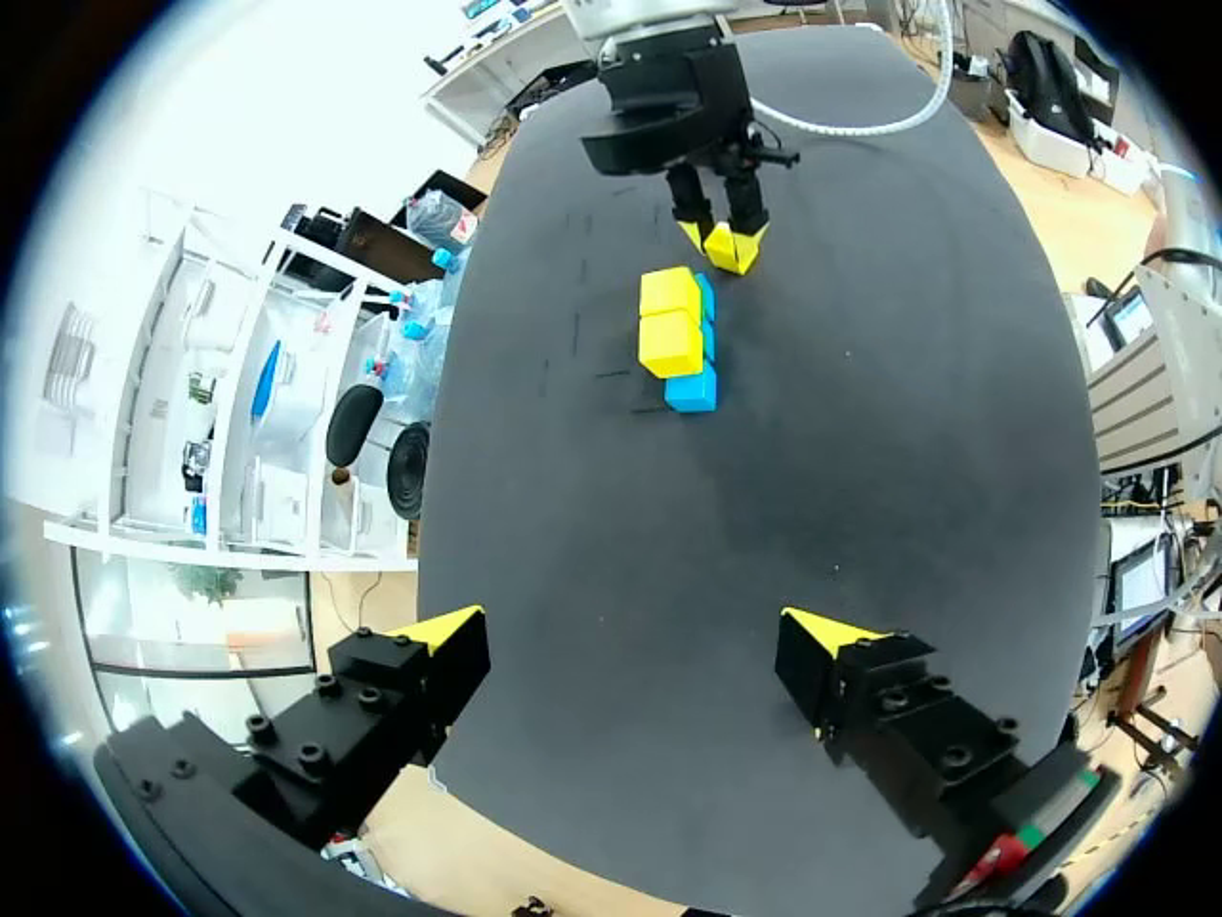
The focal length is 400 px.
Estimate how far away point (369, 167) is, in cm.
145.0
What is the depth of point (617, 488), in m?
0.327
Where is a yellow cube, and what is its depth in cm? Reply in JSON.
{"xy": [669, 352], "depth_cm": 22.3}
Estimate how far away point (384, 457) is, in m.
1.312
